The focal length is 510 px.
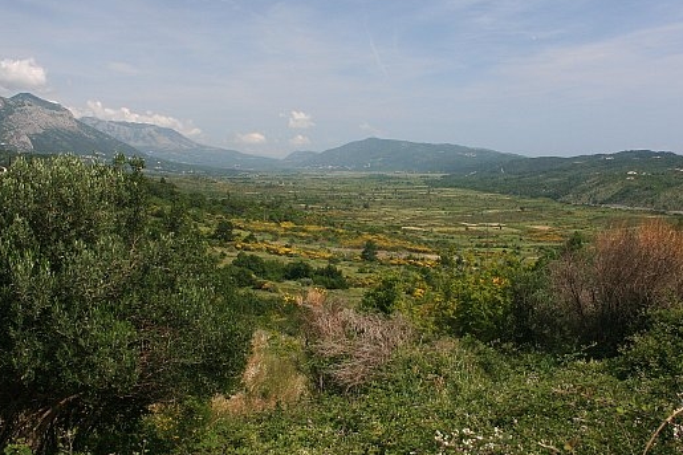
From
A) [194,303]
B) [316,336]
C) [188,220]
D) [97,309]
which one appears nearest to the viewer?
[97,309]

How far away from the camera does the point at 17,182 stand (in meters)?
11.1

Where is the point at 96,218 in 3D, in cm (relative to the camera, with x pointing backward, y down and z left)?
(-1104, -20, 507)

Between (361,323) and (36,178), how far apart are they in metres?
11.7

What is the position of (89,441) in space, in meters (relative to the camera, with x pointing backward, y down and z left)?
(-12.14, 4.81, 5.65)

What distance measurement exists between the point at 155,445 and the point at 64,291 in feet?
17.1

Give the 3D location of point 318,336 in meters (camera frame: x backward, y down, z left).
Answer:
(-19.54, 4.09, 0.82)

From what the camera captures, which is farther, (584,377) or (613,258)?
(613,258)

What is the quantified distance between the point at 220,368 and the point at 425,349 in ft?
24.8

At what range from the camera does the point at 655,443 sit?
633 centimetres

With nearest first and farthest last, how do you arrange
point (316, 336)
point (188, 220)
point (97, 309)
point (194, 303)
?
point (97, 309) → point (194, 303) → point (188, 220) → point (316, 336)

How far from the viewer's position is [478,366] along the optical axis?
17732 millimetres

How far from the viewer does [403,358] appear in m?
16.7

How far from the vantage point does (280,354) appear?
19.7 meters

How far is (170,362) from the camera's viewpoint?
1120cm

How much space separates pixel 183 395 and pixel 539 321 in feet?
53.5

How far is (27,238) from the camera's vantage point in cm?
998

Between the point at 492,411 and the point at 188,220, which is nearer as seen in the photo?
the point at 492,411

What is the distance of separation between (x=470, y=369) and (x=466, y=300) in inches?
354

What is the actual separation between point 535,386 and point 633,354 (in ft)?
12.9

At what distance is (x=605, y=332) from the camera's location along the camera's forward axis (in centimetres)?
2052

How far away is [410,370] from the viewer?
1598 centimetres

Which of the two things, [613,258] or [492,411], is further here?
[613,258]
